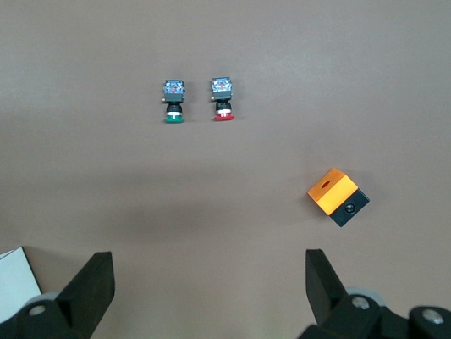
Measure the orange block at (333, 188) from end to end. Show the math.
Real size ≈ 7.1 cm
Edges: (317, 204), (347, 176)
Size in pixels = √((347 - 317)² + (204 - 176)²) = 41 px
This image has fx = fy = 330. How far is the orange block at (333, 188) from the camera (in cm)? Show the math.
Distance = focal length · real size / size in pixels = 330 · 7.1 / 41 = 57.1 cm
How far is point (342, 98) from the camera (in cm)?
63.2
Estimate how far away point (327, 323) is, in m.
0.099
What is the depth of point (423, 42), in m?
0.621
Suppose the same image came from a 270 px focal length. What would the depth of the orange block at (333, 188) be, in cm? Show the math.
Distance = focal length · real size / size in pixels = 270 · 7.1 / 41 = 46.8 cm
